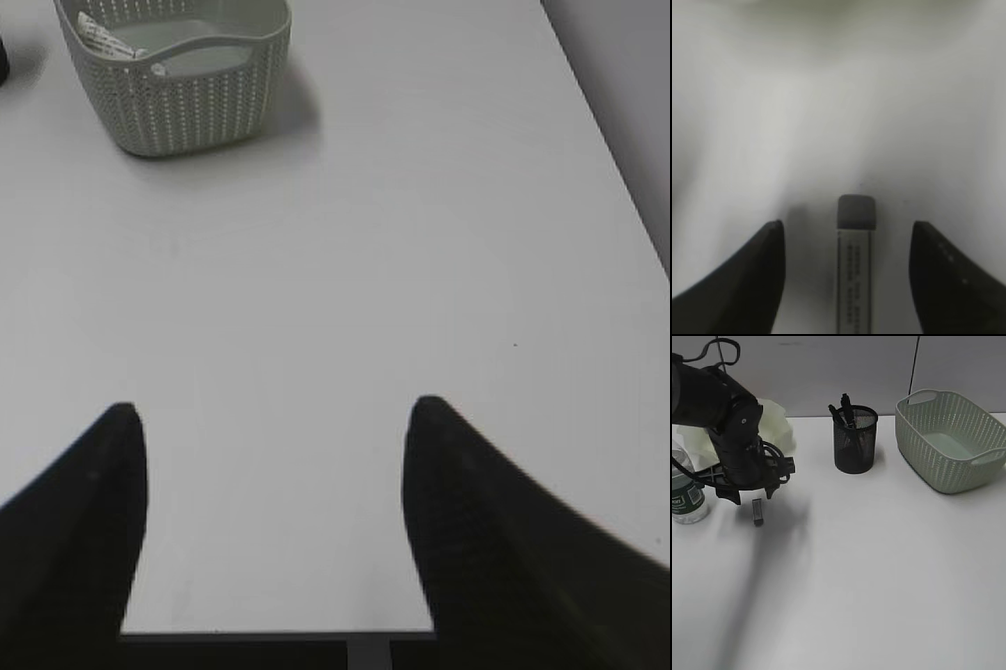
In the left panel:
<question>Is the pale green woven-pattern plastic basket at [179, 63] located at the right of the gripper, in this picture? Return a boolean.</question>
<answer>false</answer>
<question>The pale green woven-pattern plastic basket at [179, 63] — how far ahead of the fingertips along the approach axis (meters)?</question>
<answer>Looks like 0.388 m.</answer>
